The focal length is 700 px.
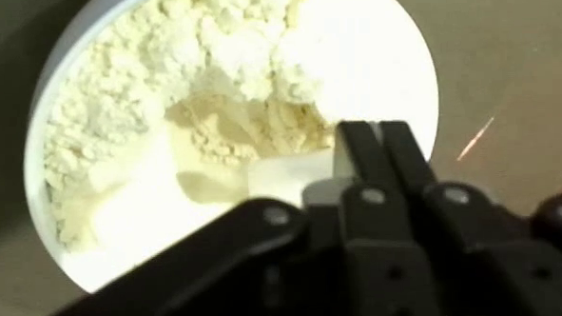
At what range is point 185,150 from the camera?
257mm

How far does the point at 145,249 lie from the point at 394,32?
12.8 centimetres

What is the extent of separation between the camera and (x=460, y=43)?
36.2 cm

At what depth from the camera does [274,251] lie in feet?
0.38

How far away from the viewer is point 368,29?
25.9 cm

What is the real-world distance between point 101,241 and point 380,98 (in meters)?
0.12

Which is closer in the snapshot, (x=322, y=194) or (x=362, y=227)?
(x=362, y=227)

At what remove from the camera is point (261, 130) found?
0.26 meters

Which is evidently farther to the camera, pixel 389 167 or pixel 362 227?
pixel 389 167

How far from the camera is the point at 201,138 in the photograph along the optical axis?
0.843 ft

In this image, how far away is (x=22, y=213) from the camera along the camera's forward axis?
1.075ft

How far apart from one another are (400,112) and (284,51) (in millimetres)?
58

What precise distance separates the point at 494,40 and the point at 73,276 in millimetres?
241

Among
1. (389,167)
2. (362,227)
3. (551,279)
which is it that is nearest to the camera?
(551,279)

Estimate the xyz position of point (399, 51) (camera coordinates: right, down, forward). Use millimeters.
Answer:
(45, -41, 268)

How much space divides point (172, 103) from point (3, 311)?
17.8 cm

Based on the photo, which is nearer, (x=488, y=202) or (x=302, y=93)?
(x=488, y=202)

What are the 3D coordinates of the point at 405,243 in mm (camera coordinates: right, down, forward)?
(19, 13, 109)

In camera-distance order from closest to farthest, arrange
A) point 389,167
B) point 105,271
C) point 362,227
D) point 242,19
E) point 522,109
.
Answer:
1. point 362,227
2. point 389,167
3. point 242,19
4. point 105,271
5. point 522,109

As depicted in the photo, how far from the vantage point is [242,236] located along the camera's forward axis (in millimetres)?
115

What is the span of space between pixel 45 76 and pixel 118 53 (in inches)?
1.05

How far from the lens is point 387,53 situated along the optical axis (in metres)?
0.27

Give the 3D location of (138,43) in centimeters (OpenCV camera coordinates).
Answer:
(-5.1, -4.1, 24.3)
